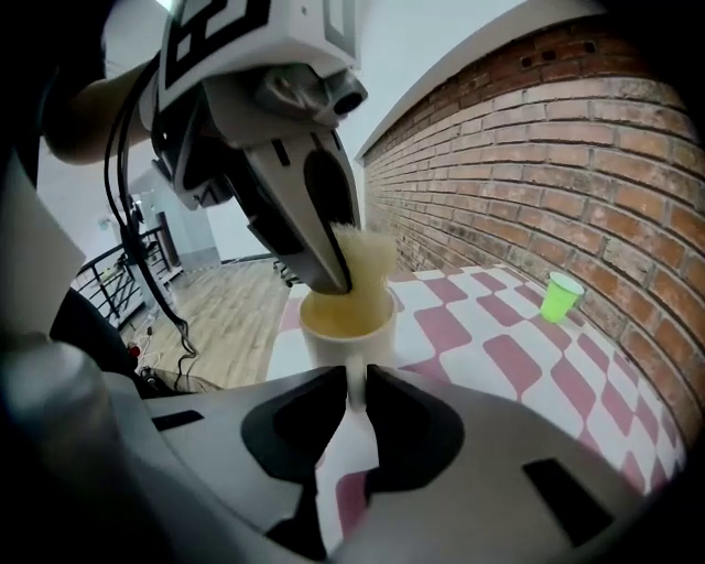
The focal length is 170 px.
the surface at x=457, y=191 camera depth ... 0.57 m
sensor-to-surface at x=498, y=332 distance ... 0.20 m
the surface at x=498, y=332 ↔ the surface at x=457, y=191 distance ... 0.62 m
